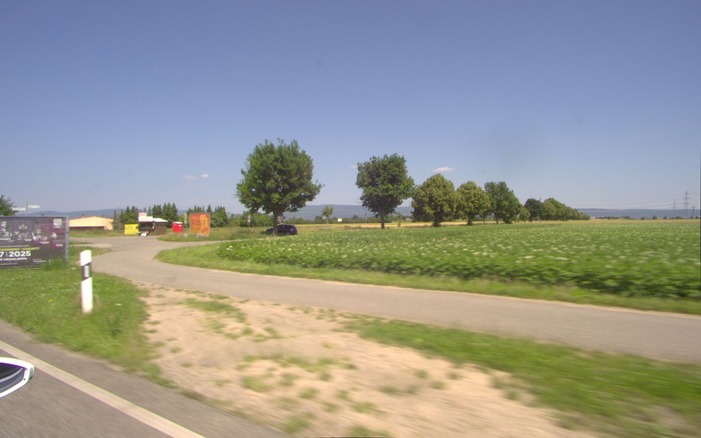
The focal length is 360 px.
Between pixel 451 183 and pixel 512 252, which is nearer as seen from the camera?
pixel 512 252

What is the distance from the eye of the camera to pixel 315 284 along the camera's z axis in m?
9.90

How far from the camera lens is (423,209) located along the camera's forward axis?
7487 cm

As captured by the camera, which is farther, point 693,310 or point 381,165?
point 381,165

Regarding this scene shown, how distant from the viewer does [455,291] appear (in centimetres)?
859

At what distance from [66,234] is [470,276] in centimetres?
1438

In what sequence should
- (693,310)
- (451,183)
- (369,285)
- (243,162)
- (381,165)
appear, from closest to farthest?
(693,310)
(369,285)
(243,162)
(381,165)
(451,183)

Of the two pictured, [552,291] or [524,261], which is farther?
[524,261]

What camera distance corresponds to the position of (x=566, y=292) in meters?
8.09

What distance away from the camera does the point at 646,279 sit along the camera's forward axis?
831 cm

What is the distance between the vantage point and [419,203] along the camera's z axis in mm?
76167

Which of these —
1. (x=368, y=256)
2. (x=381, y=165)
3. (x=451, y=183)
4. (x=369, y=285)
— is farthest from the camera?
(x=451, y=183)

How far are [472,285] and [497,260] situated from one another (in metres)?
1.42

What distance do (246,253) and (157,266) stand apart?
11.7ft

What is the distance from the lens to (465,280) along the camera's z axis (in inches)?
406

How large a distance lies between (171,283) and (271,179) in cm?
3192

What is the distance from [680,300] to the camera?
766 cm

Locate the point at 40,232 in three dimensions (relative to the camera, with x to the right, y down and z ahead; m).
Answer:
(-11.23, 0.23, 12.98)

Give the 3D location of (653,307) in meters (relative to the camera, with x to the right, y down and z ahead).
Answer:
(5.61, 1.46, 6.64)

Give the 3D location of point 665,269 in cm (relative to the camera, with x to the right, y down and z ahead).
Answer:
(707, 96, 808)

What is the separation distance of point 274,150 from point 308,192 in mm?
6121

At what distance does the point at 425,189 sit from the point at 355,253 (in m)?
64.1

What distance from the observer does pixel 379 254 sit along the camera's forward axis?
12.6 meters
